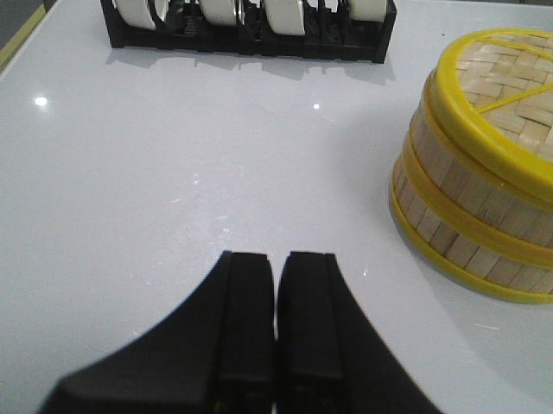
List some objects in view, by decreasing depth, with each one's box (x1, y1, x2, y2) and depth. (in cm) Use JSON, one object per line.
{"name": "black rack", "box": [100, 0, 397, 63], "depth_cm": 63.5}
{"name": "bamboo steamer basket", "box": [390, 28, 553, 303], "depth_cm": 32.2}

